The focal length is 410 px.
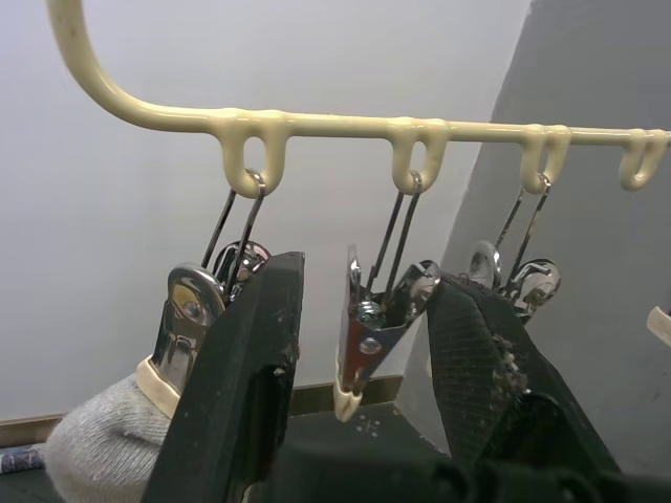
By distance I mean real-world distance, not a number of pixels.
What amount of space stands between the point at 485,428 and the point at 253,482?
0.04 metres

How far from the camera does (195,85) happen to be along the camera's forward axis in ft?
1.75

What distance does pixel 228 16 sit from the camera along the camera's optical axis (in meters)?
0.50

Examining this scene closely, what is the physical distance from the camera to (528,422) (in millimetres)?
63

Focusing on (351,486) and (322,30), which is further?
(322,30)

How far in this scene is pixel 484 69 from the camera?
0.67 meters

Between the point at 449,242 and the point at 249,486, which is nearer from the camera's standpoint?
the point at 249,486

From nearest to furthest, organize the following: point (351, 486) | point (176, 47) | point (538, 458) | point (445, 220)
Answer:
point (351, 486) → point (538, 458) → point (176, 47) → point (445, 220)

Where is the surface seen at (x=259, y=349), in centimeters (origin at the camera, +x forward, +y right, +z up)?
(6.5, -1.2, -1.5)

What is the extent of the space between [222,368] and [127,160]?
0.57 m

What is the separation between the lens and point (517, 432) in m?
0.06

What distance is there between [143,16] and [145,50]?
3.7cm

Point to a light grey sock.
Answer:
(89, 455)

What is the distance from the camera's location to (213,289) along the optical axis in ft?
0.41

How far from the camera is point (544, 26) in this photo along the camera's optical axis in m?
0.64

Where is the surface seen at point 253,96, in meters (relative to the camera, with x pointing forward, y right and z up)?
(0.564, -0.109, 0.214)

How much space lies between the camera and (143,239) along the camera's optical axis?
0.62 metres

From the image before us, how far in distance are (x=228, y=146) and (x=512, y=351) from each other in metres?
0.09
